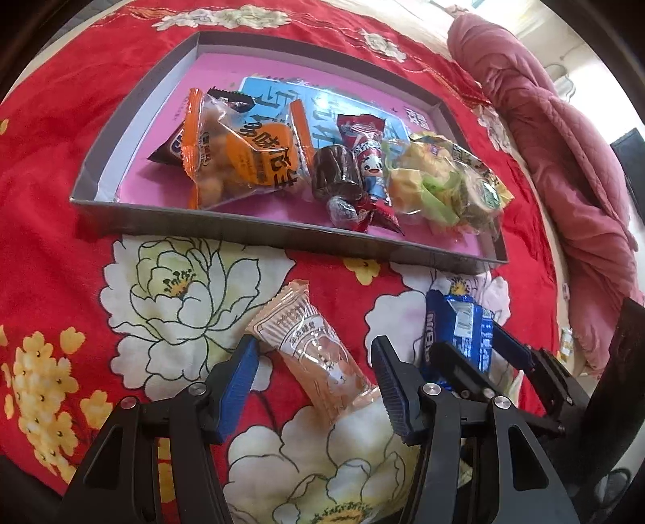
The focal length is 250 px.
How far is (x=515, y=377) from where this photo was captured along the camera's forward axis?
16.4cm

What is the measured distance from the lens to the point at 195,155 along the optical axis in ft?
0.323

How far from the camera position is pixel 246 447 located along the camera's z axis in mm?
97

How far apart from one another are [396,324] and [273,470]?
11.0cm

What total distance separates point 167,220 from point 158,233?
0.052 feet

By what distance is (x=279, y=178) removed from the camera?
0.111 metres

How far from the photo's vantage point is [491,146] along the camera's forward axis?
0.307m

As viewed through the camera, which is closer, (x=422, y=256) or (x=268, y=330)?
(x=268, y=330)

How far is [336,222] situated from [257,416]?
0.354 feet

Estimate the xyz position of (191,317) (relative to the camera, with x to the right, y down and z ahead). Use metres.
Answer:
(-0.060, 0.020, 0.107)

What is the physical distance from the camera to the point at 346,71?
0.204 meters

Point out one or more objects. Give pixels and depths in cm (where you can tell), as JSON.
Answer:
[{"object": "orange snack bag", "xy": [246, 157], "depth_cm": 10.0}, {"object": "red flowered bedspread", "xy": [48, 226]}, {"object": "dark round sweet", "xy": [335, 177], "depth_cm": 12.3}, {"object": "pink quilt", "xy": [564, 141]}, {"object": "shallow grey box lid", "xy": [250, 232], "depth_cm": 11.2}, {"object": "peach-coloured snack packet", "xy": [313, 349], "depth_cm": 11.2}]

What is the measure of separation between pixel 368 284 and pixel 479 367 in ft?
0.341

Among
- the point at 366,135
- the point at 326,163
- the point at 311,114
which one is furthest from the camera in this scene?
the point at 311,114

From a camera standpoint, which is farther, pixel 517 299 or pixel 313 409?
pixel 517 299

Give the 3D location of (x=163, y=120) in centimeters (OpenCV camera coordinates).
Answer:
(-11.1, -11.2, 12.7)

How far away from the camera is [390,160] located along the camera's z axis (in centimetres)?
16.9

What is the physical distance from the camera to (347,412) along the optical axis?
0.377 feet
